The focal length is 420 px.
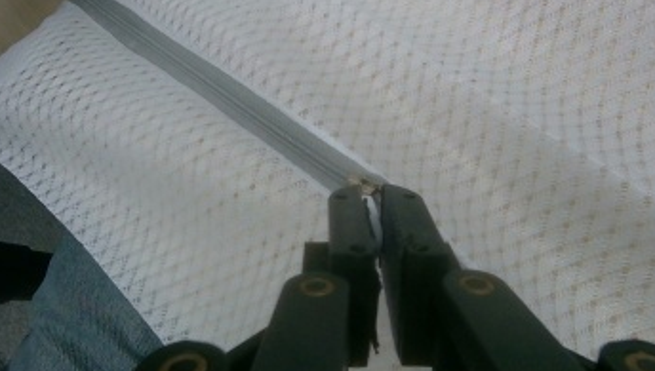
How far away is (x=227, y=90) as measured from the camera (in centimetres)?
18.8

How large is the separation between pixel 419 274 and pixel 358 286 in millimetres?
11

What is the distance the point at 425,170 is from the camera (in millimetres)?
157

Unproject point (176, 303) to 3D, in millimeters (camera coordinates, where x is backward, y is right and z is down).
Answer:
(-173, -63, 49)

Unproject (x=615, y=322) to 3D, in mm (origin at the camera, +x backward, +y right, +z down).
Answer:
(-131, 93, 44)

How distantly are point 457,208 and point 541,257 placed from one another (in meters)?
0.033

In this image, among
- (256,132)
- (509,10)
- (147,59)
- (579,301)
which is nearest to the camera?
(579,301)

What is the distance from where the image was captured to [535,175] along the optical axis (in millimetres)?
145

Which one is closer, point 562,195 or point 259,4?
point 562,195

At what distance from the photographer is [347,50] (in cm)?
17.4

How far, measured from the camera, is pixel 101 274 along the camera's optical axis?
240 mm

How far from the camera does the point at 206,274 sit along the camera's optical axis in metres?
0.173

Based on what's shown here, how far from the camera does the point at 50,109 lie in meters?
0.196

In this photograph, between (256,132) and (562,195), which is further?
(256,132)

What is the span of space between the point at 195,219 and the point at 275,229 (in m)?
0.037

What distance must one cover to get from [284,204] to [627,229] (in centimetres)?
12.2

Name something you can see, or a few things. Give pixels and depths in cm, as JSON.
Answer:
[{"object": "zipper", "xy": [218, 86], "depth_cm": 19.0}]

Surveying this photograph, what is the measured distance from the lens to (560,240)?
0.140 meters
